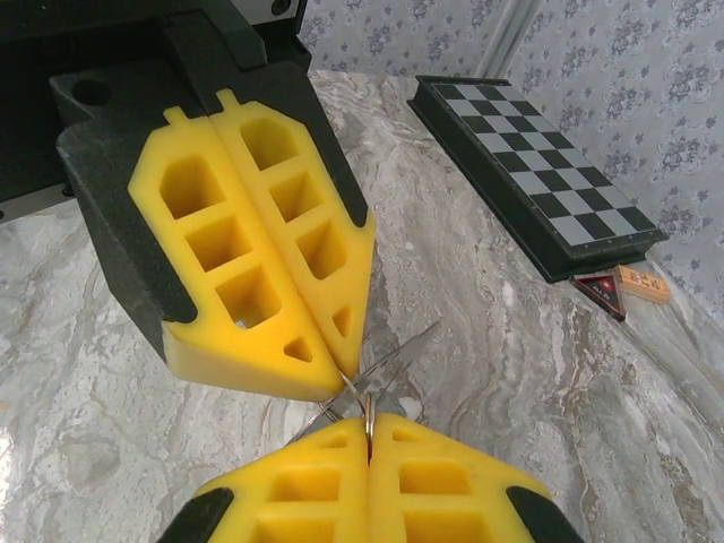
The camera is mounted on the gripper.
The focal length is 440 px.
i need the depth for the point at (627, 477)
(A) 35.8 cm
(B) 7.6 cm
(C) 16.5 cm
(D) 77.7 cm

A

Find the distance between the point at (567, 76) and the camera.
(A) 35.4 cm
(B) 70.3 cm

B

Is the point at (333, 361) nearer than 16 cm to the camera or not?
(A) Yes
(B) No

A

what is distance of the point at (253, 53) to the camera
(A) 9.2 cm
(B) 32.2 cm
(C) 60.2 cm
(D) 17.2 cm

A

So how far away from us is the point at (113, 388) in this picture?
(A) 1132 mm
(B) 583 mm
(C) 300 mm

C

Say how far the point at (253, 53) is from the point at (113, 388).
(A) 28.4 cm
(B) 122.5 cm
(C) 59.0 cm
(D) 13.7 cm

A

